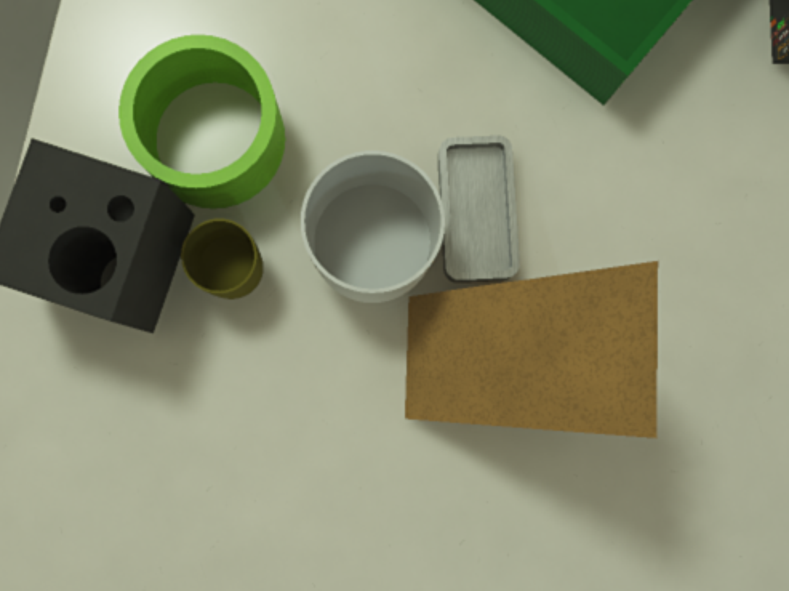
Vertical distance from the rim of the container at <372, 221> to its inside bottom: 5.5 cm
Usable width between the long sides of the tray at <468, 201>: 3.7 cm
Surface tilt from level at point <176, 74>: 90°
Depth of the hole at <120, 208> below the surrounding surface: 1.1 cm
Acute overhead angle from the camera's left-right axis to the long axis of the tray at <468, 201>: 87°
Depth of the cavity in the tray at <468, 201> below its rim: 0.8 cm
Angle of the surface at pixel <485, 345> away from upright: 35°
